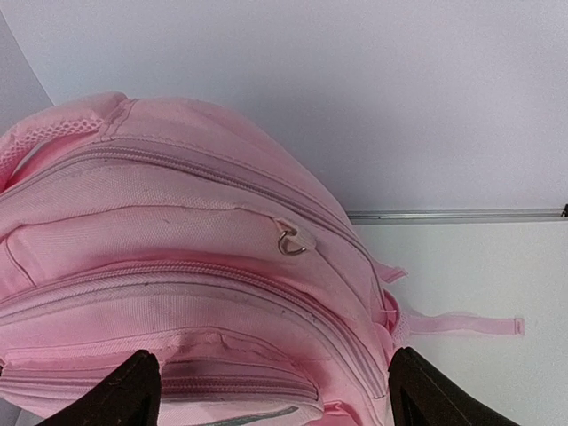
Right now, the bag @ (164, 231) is 0.064 m from the gripper tips.
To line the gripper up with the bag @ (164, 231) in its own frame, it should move 0.043 m left and 0.035 m up.
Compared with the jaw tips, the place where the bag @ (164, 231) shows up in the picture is higher.
